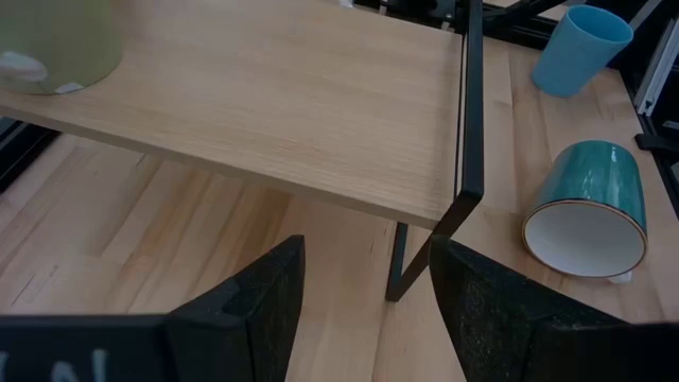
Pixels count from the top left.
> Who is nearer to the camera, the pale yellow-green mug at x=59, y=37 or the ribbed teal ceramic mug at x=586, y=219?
the pale yellow-green mug
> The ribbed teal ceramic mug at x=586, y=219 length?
13.9 cm
